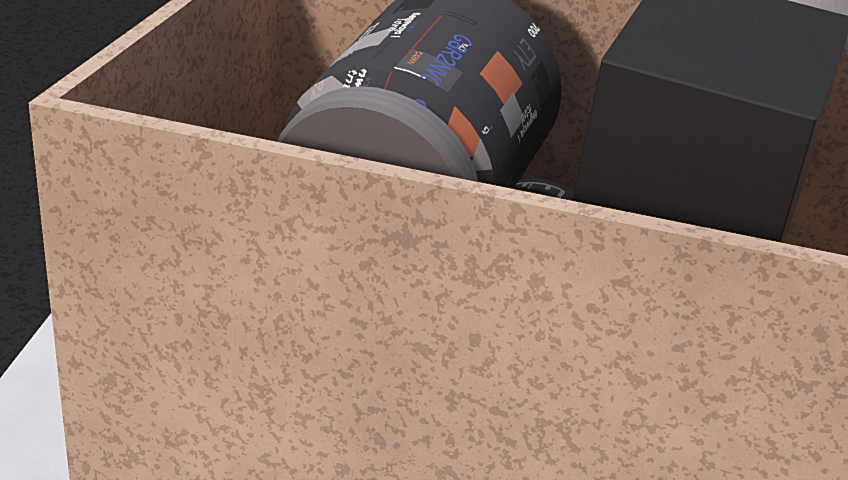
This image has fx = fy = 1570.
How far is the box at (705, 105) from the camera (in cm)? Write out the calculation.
True size ≈ 7.7 cm
Opposite edges: (596, 83), (819, 129)
Size in pixels = √((819 - 596)² + (129 - 83)²) = 228 px
Depth = focal length × true size / size in pixels = 1570 × 7.7 / 228 = 53.0 cm
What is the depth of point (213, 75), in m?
0.667
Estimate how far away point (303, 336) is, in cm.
55.5
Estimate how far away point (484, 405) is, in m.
0.541
